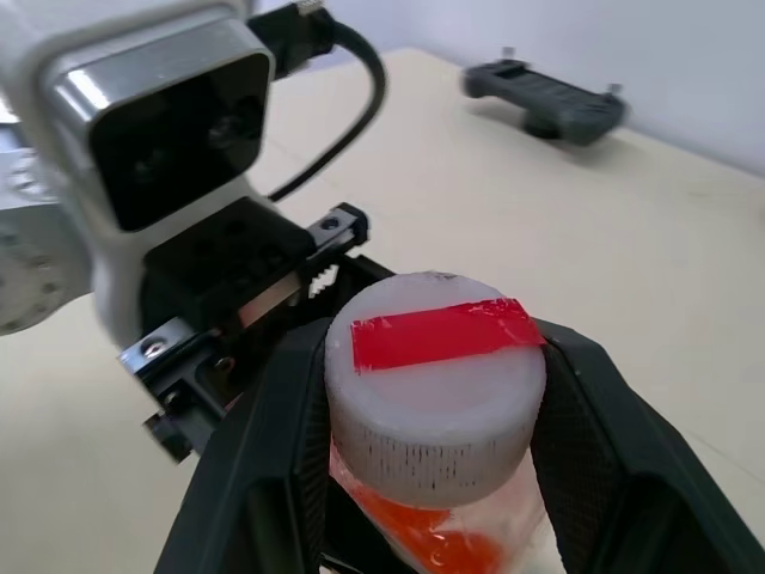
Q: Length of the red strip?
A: 0.031 m end to end.
